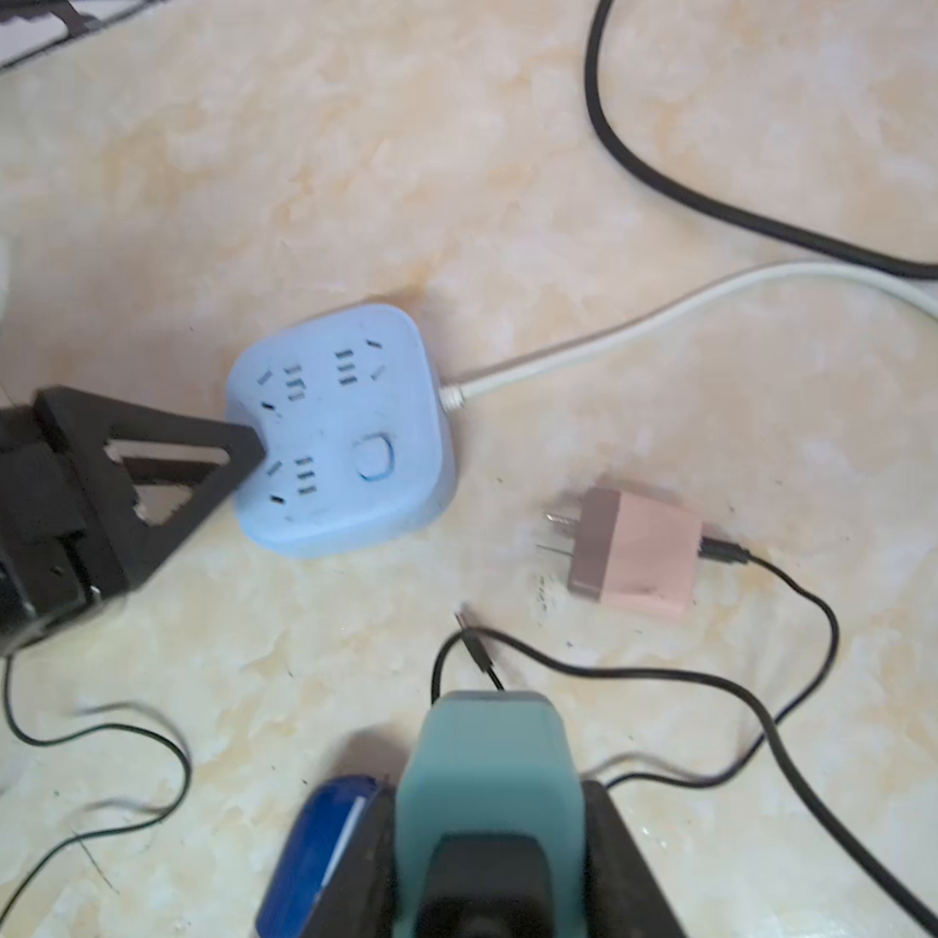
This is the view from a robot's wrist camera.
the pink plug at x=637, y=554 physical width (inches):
1.9
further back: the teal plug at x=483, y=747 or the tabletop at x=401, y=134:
tabletop
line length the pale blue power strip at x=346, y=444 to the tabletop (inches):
7.4
